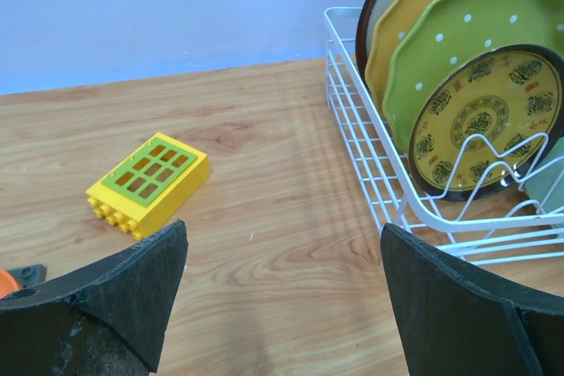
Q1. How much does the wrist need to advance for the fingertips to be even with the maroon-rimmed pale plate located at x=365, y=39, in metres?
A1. around 0.283 metres

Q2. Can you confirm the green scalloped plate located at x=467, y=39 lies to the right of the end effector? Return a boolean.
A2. true

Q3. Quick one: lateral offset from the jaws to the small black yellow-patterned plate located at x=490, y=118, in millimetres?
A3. 187 millimetres right

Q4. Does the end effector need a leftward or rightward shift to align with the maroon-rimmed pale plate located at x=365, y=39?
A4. right

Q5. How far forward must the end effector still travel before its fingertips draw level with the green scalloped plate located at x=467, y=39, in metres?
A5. around 0.234 metres

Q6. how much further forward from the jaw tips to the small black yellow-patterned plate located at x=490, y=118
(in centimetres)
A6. around 16.7 centimetres

